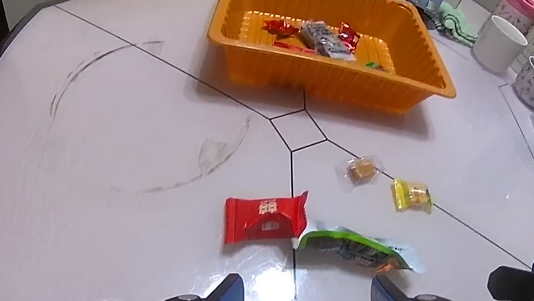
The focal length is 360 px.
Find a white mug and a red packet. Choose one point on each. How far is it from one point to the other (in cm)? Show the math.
White mug: pixel (499, 43), depth ~ 53.3 cm
Red packet: pixel (270, 218), depth ~ 27.1 cm
Offset across the image ~ 46.0 cm
Depth offset = 53.3 - 27.1 = 26.2 cm
Total distance = sqrt(offset across the image**2 + depth offset**2) = sqrt(46.0**2 + 26.2**2) = 52.9 cm
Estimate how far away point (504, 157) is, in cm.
45.3
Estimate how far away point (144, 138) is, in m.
0.311
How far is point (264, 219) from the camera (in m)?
0.270
